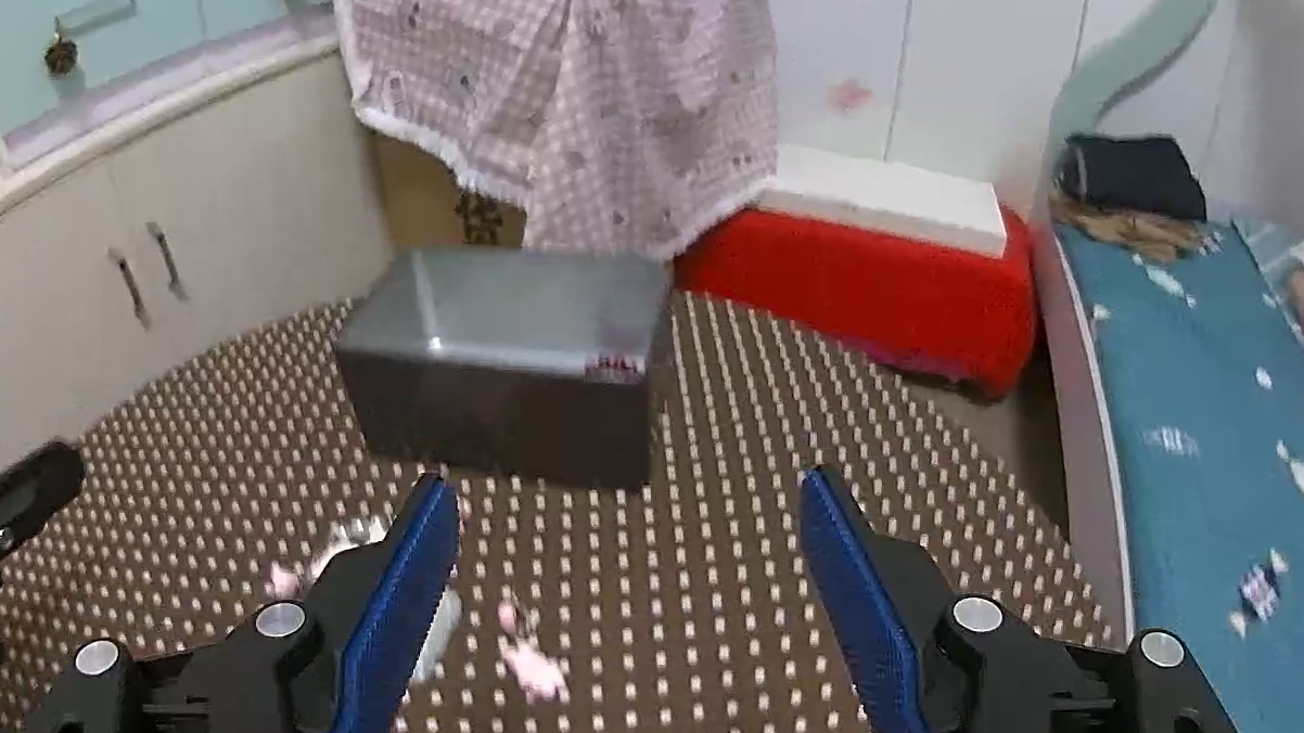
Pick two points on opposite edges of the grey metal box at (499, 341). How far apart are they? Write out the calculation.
Physical size ≈ 11.3 cm
Opposite edges: (485, 474), (510, 250)
Size in the image = √((510 - 485)² + (474 - 250)²) = 225 px
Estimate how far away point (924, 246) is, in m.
1.223
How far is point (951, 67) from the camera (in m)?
1.303
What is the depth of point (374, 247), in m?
1.220
